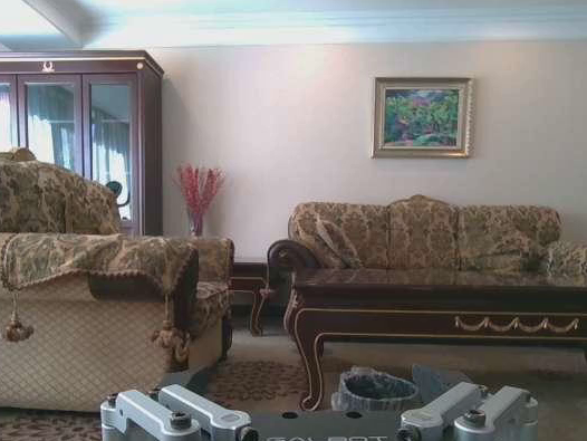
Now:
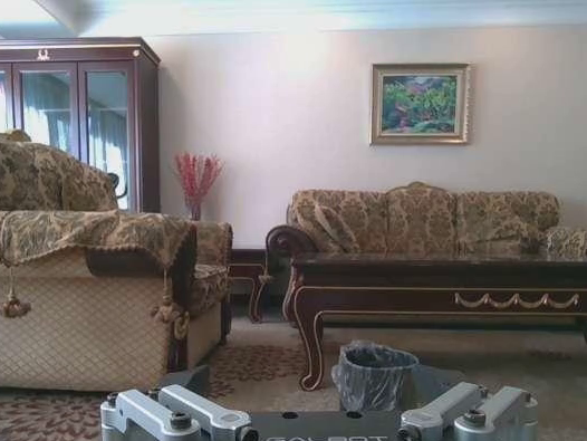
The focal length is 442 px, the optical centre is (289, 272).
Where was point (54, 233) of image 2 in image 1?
[57, 258]
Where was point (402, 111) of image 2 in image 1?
[404, 124]
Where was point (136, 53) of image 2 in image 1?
[140, 65]
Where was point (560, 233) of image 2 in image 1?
[561, 249]
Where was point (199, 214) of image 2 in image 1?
[201, 227]
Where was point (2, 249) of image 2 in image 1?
[6, 273]
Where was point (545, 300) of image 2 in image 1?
[545, 325]
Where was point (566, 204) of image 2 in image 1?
[567, 218]
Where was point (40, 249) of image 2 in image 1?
[43, 274]
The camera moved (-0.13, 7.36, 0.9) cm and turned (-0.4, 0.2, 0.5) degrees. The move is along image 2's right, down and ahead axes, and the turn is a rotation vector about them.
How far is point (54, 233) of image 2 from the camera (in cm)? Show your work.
Same point in image 1: (57, 258)
Lens distortion: small
Without the rotation = (57, 258) rotated by (0.4, -0.2, -0.5) degrees = (55, 257)
Parallax in y = 257 - 233 = 24 px
Pixels from centre = 257 - 272 = -15 px
Depth = (focal length · move down - pixels from centre · move ahead) / parallax = (442 · 7.36 - (-15) · 0.9) / 24 = (3253.12 - (-13.5)) / 24 = 3266.62 / 24 = 136.1 cm
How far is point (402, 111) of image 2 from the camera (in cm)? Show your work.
Same point in image 1: (404, 124)
Lens distortion: small
Without the rotation = (404, 124) rotated by (0.4, -0.2, -0.5) degrees = (401, 120)
Parallax in y = 120 - 111 = 9 px, too small to triangulate
Estimated depth ≈ 361.7 cm
